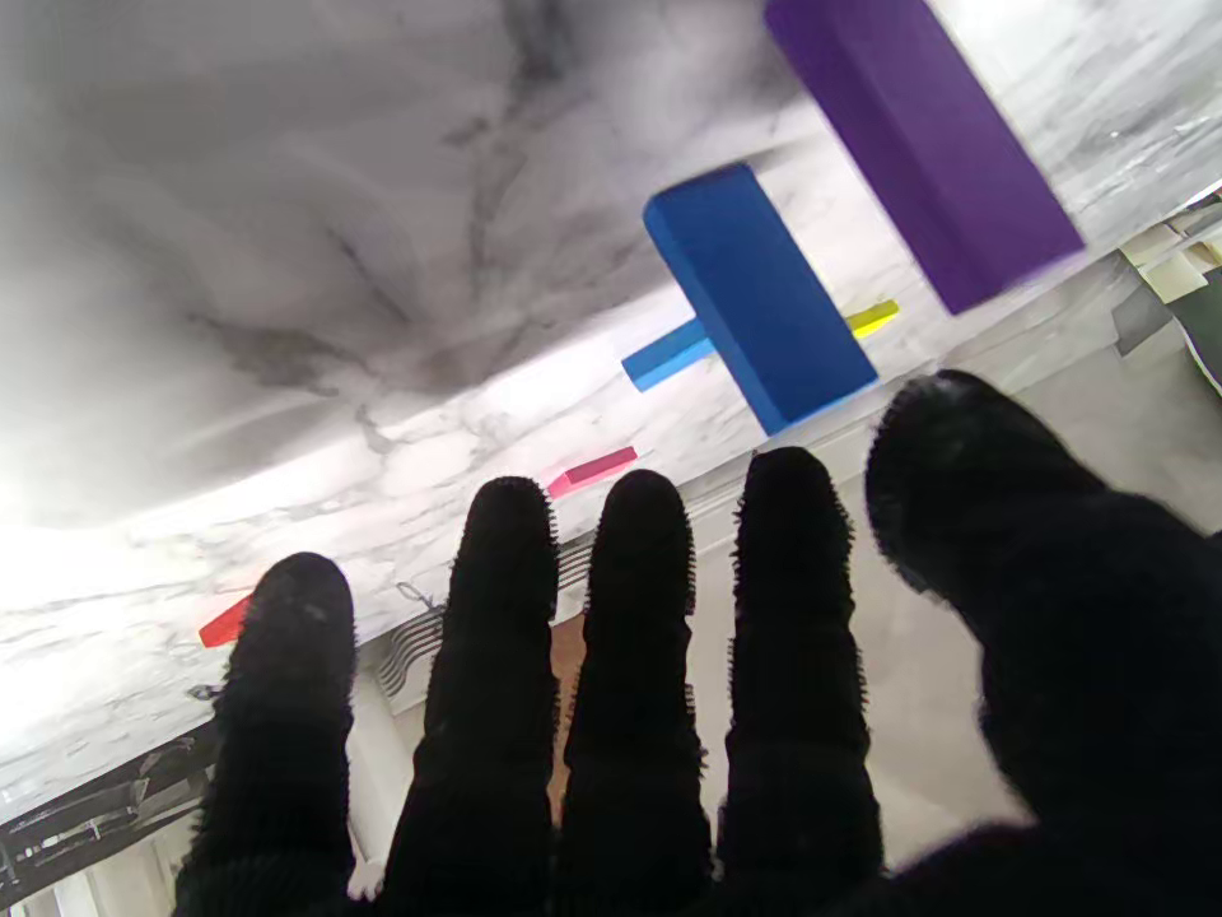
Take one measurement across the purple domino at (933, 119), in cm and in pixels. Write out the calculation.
True size ~ 1.7 cm
Edges: (858, 168), (983, 88)
Size in the image = sqrt((983 - 858)**2 + (168 - 88)**2) = 148 px
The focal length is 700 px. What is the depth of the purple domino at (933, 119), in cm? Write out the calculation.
Distance from the camera = focal length * true size / size in the image = 700 * 1.7 / 148 = 8.0 cm
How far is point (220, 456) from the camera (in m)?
0.121
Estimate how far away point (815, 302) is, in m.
0.113
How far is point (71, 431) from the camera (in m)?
0.092
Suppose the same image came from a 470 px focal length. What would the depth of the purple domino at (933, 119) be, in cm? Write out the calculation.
Distance from the camera = focal length * true size / size in the image = 470 * 1.7 / 148 = 5.4 cm
